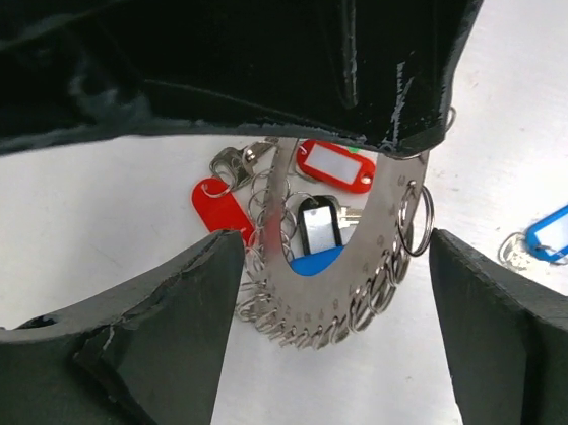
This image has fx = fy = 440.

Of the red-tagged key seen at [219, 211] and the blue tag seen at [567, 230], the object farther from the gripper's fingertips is the blue tag.
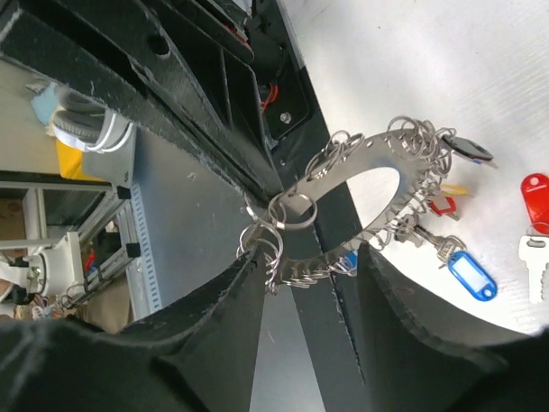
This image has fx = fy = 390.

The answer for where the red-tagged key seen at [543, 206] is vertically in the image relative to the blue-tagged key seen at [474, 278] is up.
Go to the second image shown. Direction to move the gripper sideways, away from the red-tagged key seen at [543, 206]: left.
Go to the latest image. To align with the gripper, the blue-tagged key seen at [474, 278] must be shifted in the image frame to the left.
